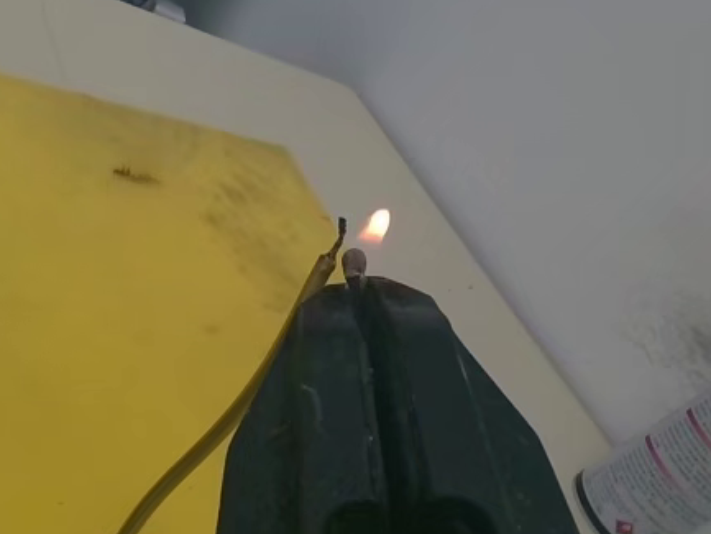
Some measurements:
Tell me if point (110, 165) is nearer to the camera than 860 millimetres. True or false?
true
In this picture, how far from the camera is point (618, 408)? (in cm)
53.6
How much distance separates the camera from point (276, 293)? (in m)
0.374
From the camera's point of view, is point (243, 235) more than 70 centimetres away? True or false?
false
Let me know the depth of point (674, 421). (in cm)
41.5
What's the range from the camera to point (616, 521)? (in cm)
42.1
